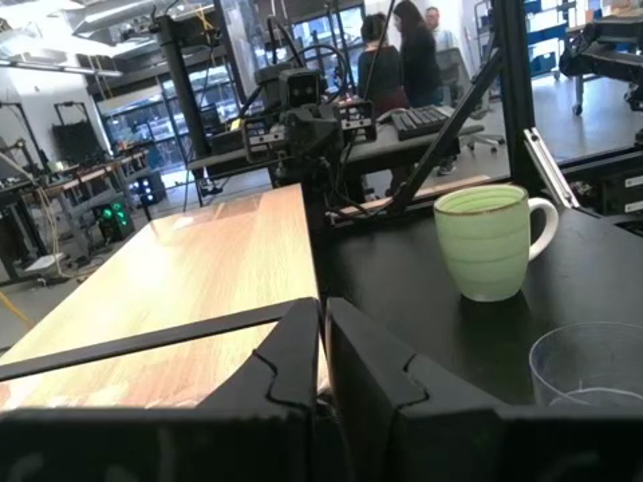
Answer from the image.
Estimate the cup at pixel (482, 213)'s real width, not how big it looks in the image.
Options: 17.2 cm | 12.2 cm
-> 12.2 cm
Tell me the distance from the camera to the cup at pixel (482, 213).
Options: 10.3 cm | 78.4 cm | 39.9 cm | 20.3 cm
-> 39.9 cm
